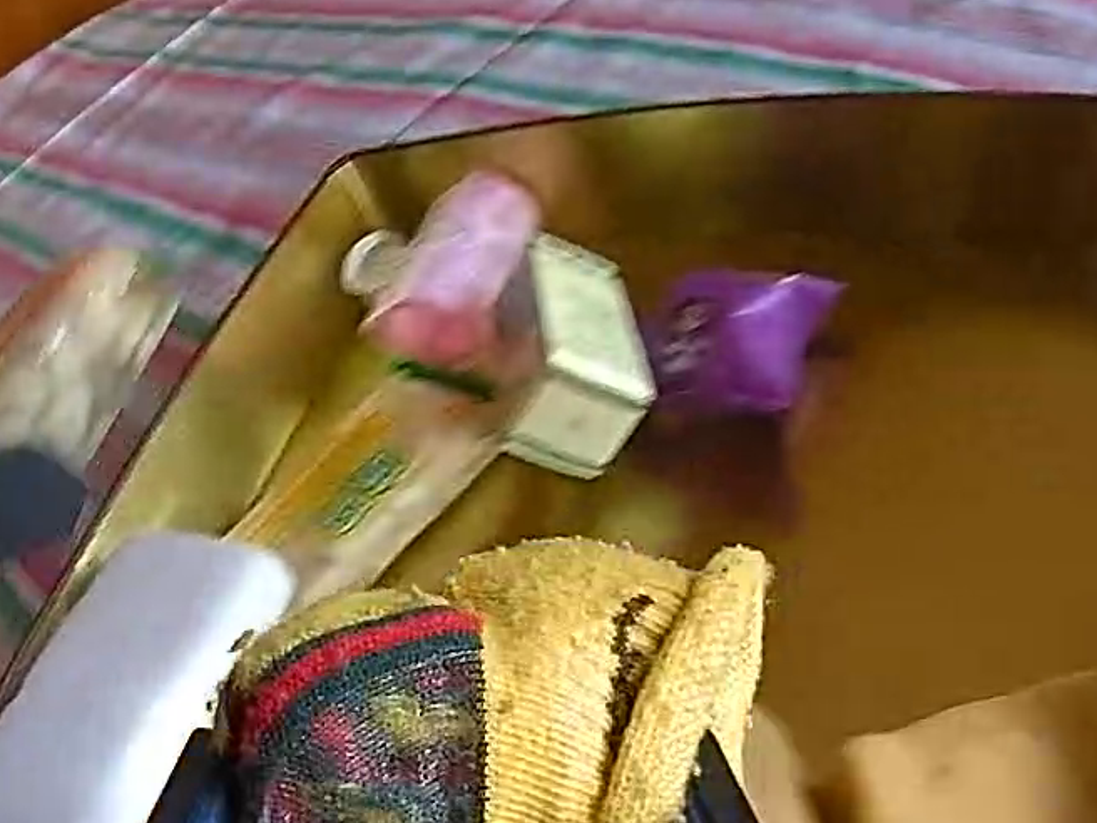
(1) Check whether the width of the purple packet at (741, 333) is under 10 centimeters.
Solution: yes
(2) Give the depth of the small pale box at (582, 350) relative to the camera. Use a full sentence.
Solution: The small pale box at (582, 350) appears at a camera distance of 26 centimeters.
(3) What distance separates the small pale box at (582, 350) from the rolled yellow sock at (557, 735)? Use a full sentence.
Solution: Taking depth into account, the small pale box at (582, 350) and the rolled yellow sock at (557, 735) are 17 centimeters apart.
